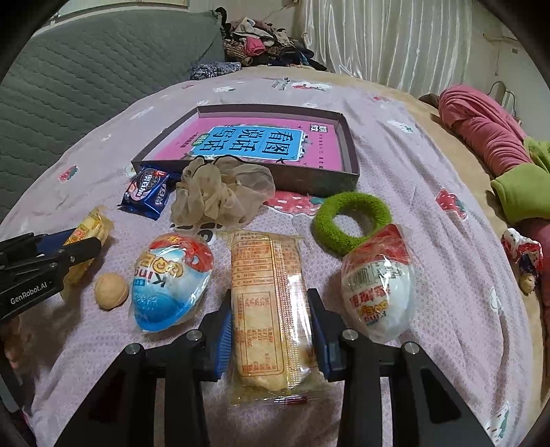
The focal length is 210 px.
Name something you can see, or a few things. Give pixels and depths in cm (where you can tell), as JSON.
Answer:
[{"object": "box", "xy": [351, 172]}, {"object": "white egg toy", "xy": [378, 292], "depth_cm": 10.4}, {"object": "green ring", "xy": [352, 220]}, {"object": "blue egg toy", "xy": [172, 282], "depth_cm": 10.7}, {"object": "walnut", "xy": [111, 291], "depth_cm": 13.1}, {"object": "beige scrunchie", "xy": [223, 193], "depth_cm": 16.7}]

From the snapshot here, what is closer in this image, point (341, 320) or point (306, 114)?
point (341, 320)

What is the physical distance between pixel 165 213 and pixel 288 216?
13.6 centimetres

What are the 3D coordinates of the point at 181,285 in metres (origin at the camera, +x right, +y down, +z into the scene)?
(-0.052, 0.025, 0.110)

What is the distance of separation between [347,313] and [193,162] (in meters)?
0.188

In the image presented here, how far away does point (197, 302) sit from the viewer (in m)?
0.120

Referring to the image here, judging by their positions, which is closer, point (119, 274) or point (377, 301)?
point (377, 301)

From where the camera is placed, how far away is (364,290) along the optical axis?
11.0cm

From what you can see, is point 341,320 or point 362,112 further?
point 362,112

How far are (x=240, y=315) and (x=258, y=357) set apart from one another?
0.022m

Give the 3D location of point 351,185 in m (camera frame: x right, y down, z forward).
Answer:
(0.086, -0.061, 0.217)

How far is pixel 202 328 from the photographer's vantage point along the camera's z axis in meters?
0.080

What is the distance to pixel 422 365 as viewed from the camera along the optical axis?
51mm

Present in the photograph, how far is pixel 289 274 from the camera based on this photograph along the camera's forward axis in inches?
4.20

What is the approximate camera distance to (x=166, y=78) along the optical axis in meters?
0.736

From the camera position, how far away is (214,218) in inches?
6.76

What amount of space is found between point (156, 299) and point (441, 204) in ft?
1.088

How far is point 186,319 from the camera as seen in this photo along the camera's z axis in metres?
0.118
